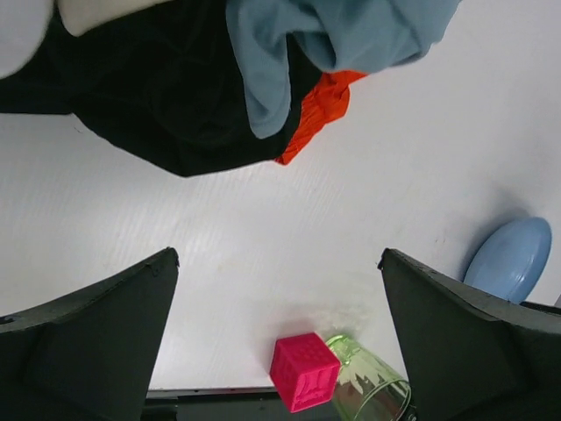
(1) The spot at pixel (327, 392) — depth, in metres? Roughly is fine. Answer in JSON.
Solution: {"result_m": 0.37}
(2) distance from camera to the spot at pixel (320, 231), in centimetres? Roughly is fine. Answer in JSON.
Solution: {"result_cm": 35}
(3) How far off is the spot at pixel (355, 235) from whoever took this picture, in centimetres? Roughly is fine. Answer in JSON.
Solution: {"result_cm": 38}
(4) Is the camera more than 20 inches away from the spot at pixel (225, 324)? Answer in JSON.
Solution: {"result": false}
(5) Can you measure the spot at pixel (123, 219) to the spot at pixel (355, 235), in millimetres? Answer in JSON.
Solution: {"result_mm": 235}
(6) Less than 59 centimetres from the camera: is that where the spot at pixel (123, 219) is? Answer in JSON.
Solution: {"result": true}
